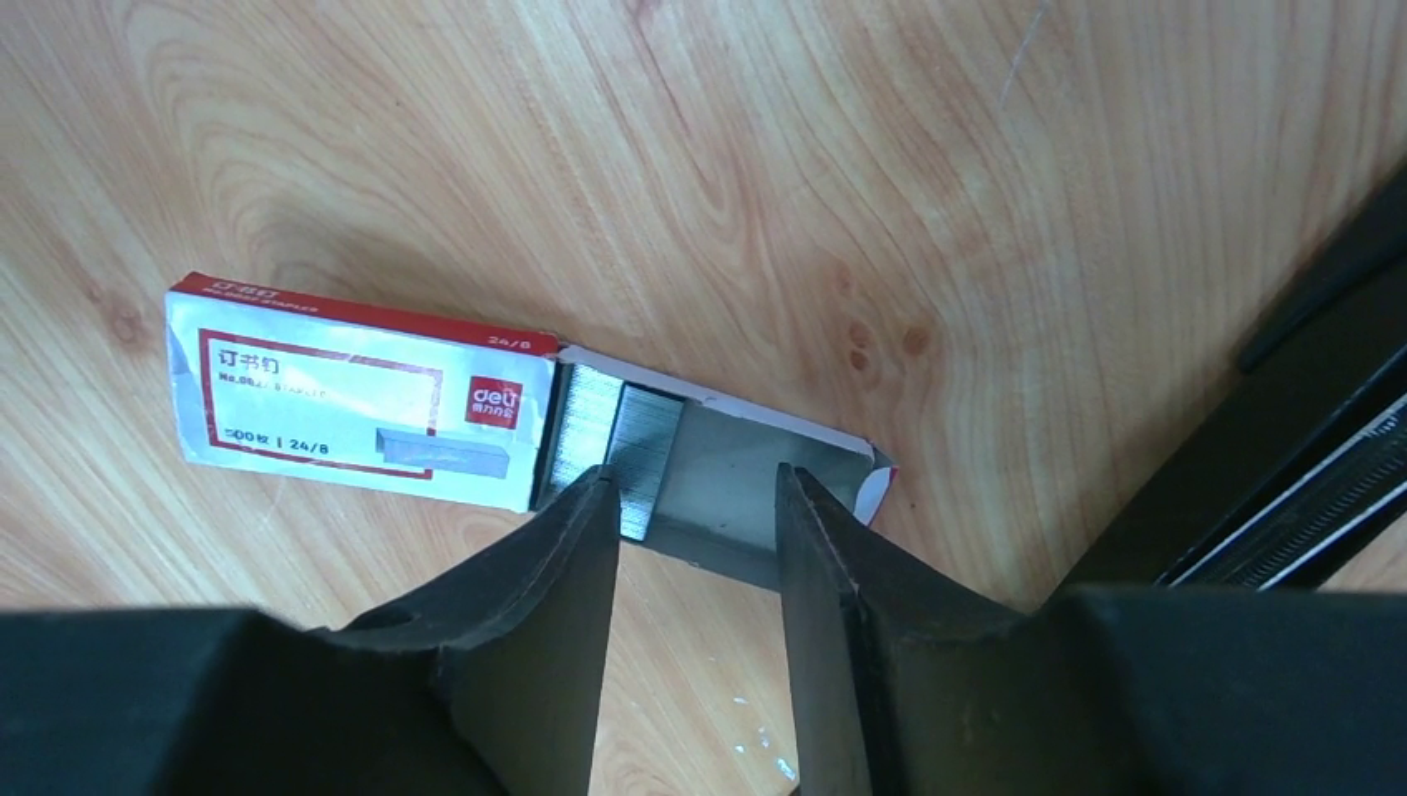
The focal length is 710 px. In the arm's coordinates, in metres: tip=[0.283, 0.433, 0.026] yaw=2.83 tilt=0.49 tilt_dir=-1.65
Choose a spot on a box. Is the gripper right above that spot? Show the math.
Box: at (334, 390)
Spot straight below the gripper: (668, 477)
Offset right in the image ~ -0.062 m
Offset up in the image ~ 0.023 m
Image right, in the arm's axes = (cos(yaw), sin(yaw)) = (cos(2.83), sin(2.83)) = (-0.952, 0.307)
Image up, in the arm's axes = (-sin(yaw), cos(yaw)) = (-0.307, -0.952)
Move = offset right * image right + offset up * image up = -0.062 * (-0.952, 0.307) + 0.023 * (-0.307, -0.952) = (0.052, -0.041) m
Goal = tip + move = (0.283, 0.433) + (0.052, -0.041) = (0.335, 0.392) m
Length of the move = sqrt(0.052**2 + (-0.041)**2) = 0.066 m
Lined up (within 0.02 m)? 0.066 >= 0.02, so no
